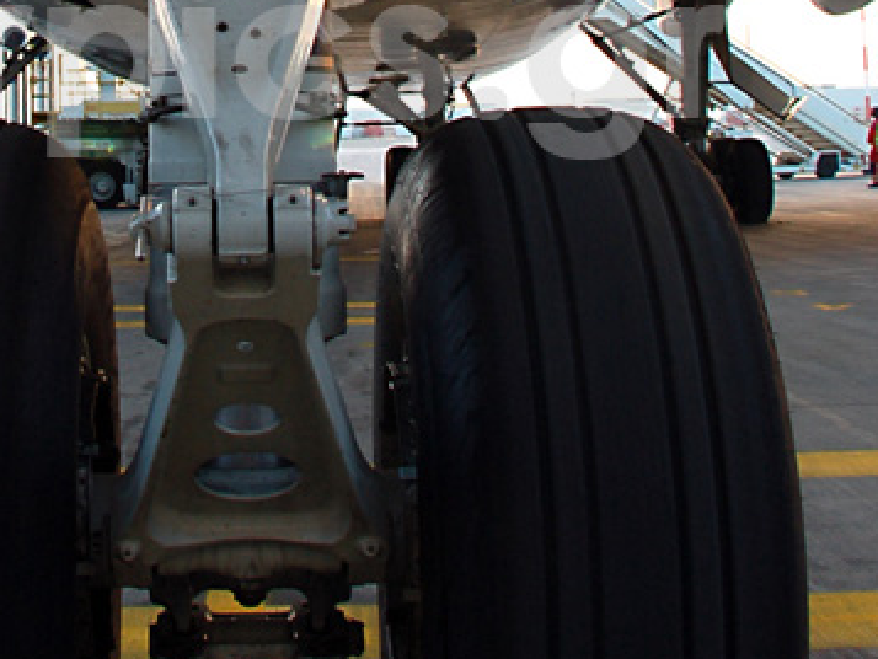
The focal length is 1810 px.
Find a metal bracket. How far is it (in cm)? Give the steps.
Location: (254, 645)
Edges: (151, 647), (362, 643)
Size in the image = sqrt((362 - 151)**2 + (647 - 643)**2) = 211 px
True size ~ 28.7 cm
Distance = focal length * true size / size in the image = 1810 * 28.7 / 211 = 246.2 cm
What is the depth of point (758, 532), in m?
2.174
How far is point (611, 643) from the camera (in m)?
2.150
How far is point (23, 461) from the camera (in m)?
2.296
